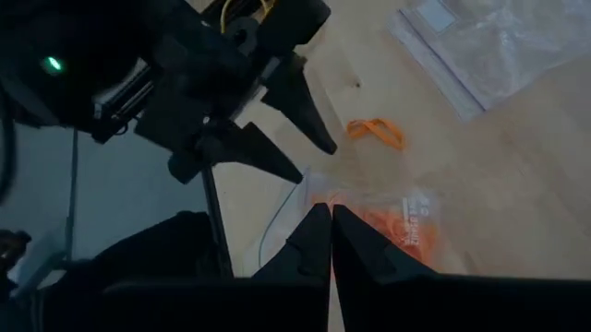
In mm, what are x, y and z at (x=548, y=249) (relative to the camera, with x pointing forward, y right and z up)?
(229, 196, -64)

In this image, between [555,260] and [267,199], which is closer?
[555,260]

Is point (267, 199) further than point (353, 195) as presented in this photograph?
Yes

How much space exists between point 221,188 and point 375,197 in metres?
0.22

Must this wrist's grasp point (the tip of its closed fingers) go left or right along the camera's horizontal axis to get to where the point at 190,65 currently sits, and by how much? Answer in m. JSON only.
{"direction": "left", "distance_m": 0.072}

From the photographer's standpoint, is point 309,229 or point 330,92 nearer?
point 309,229

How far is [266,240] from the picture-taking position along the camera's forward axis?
36.5cm

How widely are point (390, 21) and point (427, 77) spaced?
0.09 m

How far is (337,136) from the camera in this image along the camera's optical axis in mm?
352

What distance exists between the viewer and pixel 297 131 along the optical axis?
38.3 cm

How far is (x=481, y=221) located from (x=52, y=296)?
0.80 meters

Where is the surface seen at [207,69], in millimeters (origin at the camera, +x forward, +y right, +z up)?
(182, -55, 60)

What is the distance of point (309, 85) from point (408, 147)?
157 millimetres

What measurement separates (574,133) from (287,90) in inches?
9.22

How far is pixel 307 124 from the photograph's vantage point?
233 mm

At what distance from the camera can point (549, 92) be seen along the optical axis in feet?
0.83

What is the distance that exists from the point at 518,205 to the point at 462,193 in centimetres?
4.2

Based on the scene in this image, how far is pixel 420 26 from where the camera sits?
333 millimetres

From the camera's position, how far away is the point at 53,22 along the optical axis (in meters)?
0.17

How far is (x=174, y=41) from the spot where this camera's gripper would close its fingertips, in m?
0.16

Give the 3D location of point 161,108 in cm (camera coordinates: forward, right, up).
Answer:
(17.5, -8.0, 3.4)

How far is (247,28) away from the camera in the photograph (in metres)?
0.43

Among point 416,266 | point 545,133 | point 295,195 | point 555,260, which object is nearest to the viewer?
point 416,266

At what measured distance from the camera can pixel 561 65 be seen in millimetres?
255

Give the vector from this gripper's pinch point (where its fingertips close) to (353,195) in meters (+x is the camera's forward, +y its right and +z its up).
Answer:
(0.214, 0.051, -0.012)

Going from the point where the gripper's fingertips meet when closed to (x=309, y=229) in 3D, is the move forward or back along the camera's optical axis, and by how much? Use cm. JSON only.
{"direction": "back", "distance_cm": 2.8}

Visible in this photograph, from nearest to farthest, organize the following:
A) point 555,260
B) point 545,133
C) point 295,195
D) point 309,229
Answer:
point 309,229, point 555,260, point 545,133, point 295,195
